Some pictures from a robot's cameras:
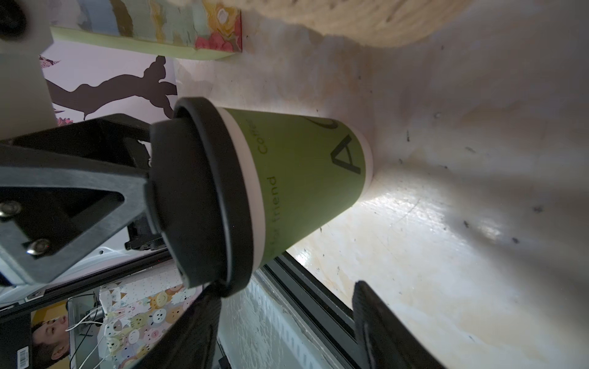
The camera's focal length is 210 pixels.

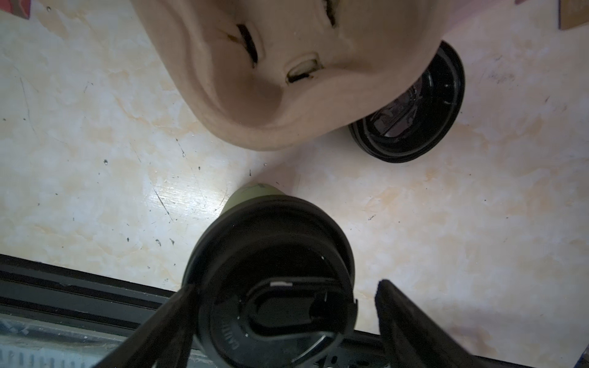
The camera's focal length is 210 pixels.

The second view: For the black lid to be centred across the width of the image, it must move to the left.
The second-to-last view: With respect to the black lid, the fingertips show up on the right side of the frame.
